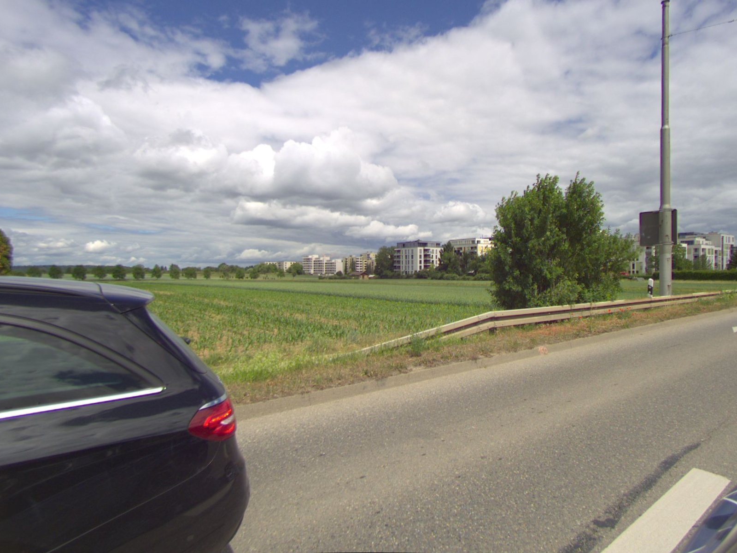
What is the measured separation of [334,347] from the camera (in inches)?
583

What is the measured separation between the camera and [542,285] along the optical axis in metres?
10.9

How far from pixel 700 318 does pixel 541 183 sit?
7.56 meters

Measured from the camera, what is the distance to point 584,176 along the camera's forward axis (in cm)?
1049

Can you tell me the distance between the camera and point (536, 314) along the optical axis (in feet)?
32.1

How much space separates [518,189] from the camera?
11.7 m

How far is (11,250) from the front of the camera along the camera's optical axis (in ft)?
59.8

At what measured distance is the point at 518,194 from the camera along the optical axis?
464 inches

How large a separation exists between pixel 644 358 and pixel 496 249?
13.4ft

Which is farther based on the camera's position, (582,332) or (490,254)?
(490,254)

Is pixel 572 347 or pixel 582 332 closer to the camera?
pixel 572 347

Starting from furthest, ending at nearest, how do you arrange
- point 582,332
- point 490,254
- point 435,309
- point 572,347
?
point 435,309, point 490,254, point 582,332, point 572,347

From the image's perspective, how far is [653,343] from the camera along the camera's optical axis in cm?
925

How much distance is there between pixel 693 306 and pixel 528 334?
9.57 meters

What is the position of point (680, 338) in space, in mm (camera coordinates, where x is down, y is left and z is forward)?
(1303, -6816, 9972)

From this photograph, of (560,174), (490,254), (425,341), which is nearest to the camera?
(425,341)

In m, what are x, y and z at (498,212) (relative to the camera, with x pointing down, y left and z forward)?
(-1.55, -3.30, 11.58)

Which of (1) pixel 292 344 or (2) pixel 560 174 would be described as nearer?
(2) pixel 560 174

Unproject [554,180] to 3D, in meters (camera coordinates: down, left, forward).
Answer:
(-2.10, -4.23, 10.35)

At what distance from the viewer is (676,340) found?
969 centimetres

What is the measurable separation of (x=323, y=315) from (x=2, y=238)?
15022mm

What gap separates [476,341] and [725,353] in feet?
14.8

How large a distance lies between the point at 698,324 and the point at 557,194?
19.4ft
